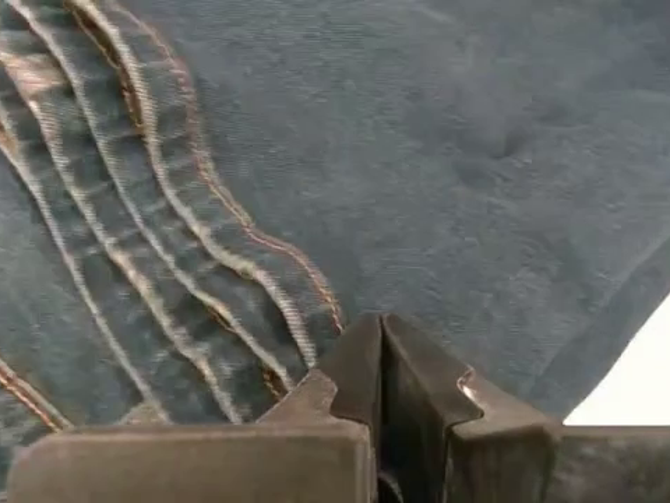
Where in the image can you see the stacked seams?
[205,266]

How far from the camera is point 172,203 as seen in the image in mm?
142

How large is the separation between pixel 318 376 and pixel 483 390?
0.025 meters

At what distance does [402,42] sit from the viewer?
16.0 centimetres

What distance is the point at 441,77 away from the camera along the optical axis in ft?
0.524

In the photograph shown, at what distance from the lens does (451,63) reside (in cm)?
16.1

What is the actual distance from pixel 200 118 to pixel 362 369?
110 millimetres

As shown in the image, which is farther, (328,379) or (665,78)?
(665,78)

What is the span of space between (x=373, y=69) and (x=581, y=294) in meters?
0.101

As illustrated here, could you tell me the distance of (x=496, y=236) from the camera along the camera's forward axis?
0.463 ft

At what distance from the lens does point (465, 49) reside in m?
0.164

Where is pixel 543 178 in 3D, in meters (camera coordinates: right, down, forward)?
(0.070, -0.025, 0.152)

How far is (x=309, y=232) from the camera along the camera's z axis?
139 millimetres

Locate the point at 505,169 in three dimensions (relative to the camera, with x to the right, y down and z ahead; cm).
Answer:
(5.8, -2.8, 15.4)

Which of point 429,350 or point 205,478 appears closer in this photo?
point 205,478

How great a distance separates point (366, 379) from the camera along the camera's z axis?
0.072 m

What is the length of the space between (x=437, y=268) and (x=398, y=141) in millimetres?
47
